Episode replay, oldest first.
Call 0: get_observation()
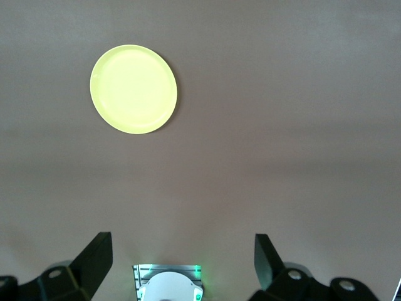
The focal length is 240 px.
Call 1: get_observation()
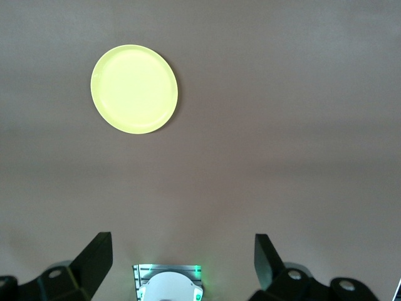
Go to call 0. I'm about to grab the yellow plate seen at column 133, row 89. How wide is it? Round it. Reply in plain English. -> The yellow plate seen at column 133, row 89: about 0.19 m.
